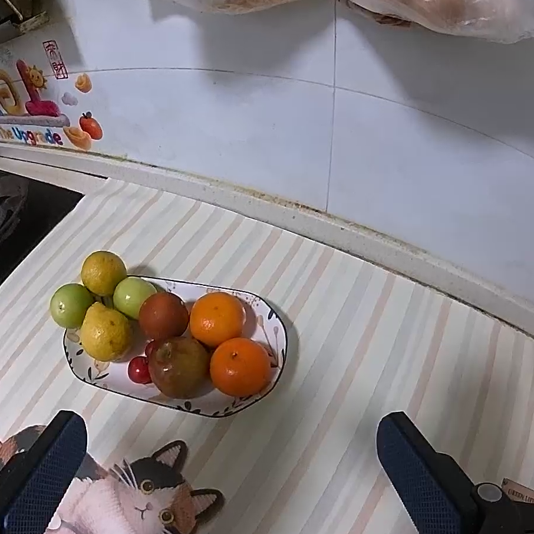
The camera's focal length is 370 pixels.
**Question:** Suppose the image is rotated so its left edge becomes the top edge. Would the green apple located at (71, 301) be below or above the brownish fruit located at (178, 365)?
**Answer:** above

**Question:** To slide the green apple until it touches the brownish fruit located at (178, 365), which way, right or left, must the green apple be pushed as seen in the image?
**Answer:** right

